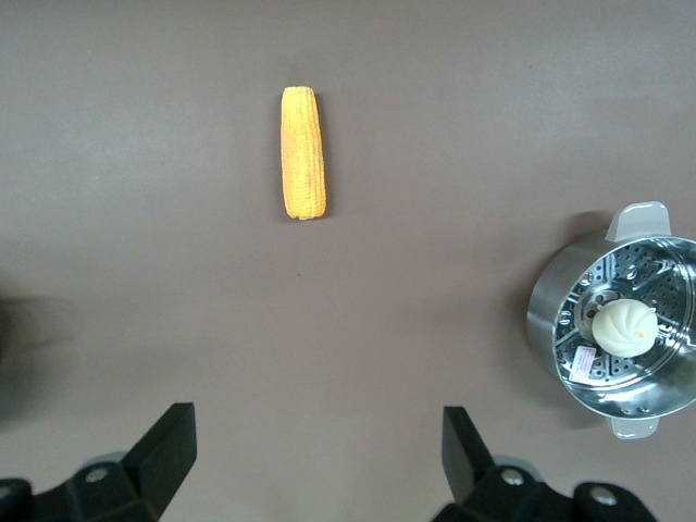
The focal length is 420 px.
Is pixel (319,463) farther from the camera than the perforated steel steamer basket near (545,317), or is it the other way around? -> Pixel (319,463)
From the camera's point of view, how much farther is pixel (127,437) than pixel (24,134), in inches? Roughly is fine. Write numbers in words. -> Four inches
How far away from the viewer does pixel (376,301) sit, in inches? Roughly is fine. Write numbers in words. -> Twenty-three inches
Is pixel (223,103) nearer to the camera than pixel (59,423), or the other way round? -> Pixel (223,103)
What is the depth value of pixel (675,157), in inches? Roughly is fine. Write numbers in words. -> Twenty-two inches
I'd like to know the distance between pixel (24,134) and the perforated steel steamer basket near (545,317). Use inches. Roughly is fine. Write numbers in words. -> Twenty-seven inches
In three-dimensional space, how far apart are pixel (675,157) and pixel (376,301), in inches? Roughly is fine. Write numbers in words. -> Seventeen inches
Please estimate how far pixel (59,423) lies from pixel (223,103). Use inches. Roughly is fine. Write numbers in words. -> Twenty inches
